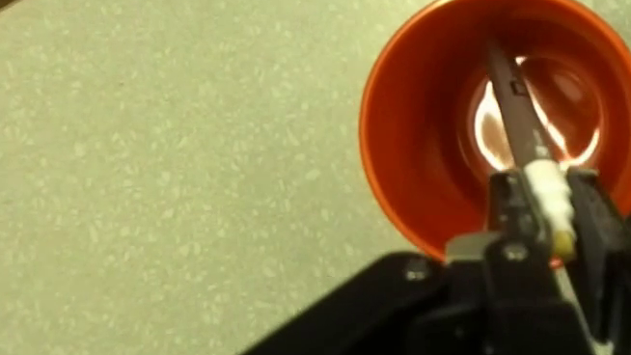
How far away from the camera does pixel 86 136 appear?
1.252 feet

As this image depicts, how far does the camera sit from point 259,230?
34.3 centimetres

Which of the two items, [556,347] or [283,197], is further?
[283,197]

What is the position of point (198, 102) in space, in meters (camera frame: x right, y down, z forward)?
(-0.056, -0.037, 0.351)

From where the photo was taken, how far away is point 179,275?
1.194 ft

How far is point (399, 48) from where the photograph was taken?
212 mm

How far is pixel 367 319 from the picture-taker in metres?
0.109

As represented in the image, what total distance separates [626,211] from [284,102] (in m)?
0.186

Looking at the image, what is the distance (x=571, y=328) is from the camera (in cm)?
9.6

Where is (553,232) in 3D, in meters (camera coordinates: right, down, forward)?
(0.051, 0.012, 0.148)

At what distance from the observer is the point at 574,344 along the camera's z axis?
92 millimetres

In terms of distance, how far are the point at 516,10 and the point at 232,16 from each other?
0.169m

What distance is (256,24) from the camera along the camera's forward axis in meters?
0.333

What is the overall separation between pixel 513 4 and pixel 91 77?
0.245m

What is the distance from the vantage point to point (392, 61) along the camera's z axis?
0.213m

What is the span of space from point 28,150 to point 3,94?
1.33 inches

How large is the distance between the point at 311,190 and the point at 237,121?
4.9 centimetres

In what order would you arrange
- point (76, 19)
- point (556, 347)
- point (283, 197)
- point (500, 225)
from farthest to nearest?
1. point (76, 19)
2. point (283, 197)
3. point (500, 225)
4. point (556, 347)

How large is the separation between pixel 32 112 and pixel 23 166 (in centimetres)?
2.9

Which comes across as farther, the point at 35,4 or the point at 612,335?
the point at 35,4

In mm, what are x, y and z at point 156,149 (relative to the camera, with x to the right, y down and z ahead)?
(-77, -15, 364)

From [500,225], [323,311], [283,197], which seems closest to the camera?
[323,311]

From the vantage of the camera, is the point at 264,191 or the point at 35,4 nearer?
the point at 264,191
